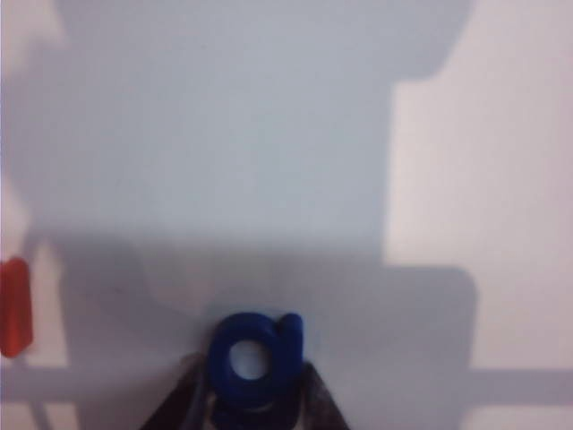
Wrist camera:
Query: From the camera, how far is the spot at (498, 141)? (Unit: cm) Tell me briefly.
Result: Seen from the camera, the spot at (498, 141) lies at a depth of 9.1 centimeters.
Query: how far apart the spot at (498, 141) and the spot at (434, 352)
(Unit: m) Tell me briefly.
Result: A string stretched from the spot at (498, 141) to the spot at (434, 352) would measure 0.054 meters.
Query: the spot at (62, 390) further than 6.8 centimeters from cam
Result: Yes.
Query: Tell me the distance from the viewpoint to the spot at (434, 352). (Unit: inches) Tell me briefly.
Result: The estimated depth of the spot at (434, 352) from the camera is 4.1 inches.
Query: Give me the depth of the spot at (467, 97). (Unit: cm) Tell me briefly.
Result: The spot at (467, 97) lies at roughly 8.9 centimeters from the camera.
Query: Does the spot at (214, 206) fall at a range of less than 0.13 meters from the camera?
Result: Yes.
